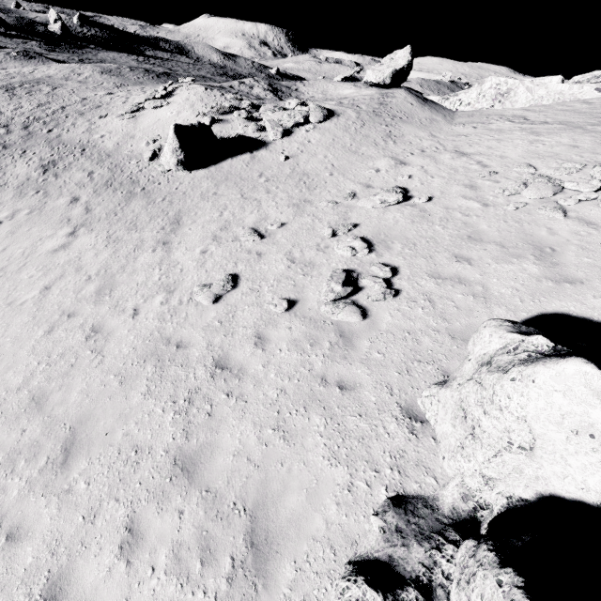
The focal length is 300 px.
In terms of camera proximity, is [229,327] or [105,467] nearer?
[105,467]

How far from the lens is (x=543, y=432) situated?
136 inches

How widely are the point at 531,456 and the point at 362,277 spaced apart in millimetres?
5414

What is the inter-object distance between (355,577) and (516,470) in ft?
7.92

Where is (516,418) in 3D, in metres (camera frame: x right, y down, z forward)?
(2.60, 1.42, 3.63)

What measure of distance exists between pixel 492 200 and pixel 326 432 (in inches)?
401

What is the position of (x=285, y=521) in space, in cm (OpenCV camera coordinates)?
(-22, 332, 451)

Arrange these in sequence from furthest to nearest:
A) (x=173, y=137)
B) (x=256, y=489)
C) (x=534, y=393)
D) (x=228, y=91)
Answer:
(x=228, y=91) → (x=173, y=137) → (x=256, y=489) → (x=534, y=393)

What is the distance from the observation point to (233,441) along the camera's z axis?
219 inches

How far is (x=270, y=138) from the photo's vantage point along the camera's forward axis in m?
18.9

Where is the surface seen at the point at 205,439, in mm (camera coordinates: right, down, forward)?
(-1800, 2616, 5676)

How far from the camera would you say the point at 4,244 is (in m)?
12.7

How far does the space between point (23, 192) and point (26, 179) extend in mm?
1441

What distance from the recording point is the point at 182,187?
51.1 ft

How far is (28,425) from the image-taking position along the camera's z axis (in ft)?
21.0

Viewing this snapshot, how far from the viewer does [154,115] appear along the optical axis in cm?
2198

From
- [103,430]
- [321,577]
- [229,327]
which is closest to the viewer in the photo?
[321,577]

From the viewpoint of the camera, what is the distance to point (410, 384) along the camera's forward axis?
586 centimetres

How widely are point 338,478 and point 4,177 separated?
77.2 ft

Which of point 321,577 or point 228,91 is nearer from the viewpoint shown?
point 321,577

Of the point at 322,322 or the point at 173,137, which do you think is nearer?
the point at 322,322

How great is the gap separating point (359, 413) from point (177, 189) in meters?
14.6

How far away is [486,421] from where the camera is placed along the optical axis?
4070 millimetres
